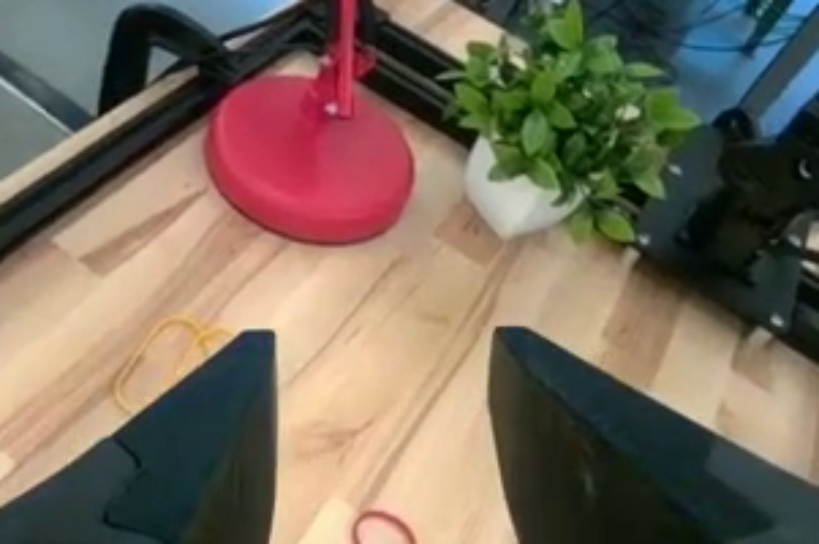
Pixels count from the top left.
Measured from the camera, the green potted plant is 55.8cm away.
